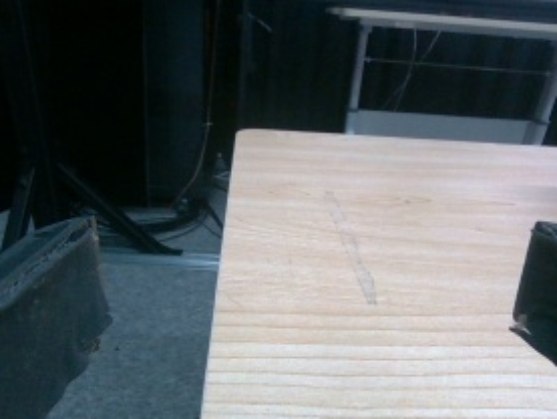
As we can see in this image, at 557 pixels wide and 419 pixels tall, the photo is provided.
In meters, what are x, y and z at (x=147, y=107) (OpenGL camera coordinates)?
(-0.381, 0.295, -1.270)

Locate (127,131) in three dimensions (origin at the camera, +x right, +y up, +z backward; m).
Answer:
(-0.448, 0.229, -1.292)

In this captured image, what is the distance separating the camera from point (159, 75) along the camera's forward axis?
1233 millimetres

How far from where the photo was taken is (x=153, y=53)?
1.205 metres

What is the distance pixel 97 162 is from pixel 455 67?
3.586ft

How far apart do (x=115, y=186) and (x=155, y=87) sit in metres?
0.341

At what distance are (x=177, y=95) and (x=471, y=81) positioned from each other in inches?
33.38

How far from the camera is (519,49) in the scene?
1242 mm

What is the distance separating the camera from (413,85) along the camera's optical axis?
1.289 m

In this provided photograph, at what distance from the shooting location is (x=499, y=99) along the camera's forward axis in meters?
1.298

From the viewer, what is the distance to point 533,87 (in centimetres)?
128.2

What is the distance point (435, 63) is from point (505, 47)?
0.193m

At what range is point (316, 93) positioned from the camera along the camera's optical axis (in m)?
1.288

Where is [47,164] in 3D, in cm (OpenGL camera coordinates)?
(-47.9, 9.4, -89.4)

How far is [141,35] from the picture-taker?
117.5cm

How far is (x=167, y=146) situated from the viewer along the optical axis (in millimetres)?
1325

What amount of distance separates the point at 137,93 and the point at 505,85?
3.479ft

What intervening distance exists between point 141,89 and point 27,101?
0.430 m
